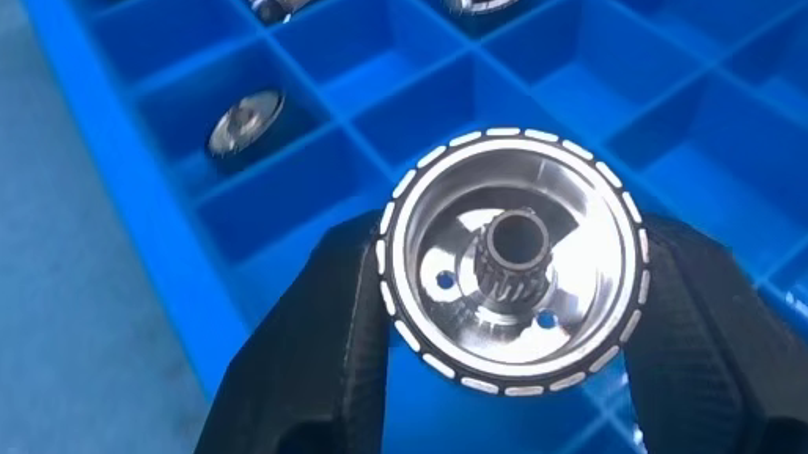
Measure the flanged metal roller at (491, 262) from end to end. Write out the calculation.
Real size: about 3.6 cm
Edges: (378, 262), (646, 262)
Size in the image = 646 - 378 = 268 px
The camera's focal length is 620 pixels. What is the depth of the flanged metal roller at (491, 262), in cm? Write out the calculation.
Distance from the camera = focal length * real size / size in the image = 620 * 3.6 / 268 = 8.3 cm
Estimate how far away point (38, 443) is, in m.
0.181
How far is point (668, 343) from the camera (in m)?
0.080
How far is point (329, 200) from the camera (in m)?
0.208
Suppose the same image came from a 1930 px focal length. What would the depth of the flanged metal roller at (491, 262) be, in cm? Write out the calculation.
Distance from the camera = focal length * real size / size in the image = 1930 * 3.6 / 268 = 25.9 cm
